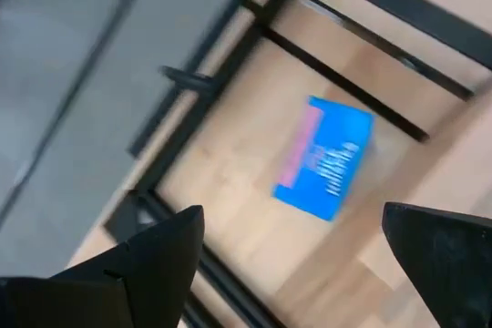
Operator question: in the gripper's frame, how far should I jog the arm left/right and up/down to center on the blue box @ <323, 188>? 3.2 centimetres right / 3.1 centimetres down
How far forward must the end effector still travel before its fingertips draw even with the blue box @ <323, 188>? About 9.9 centimetres
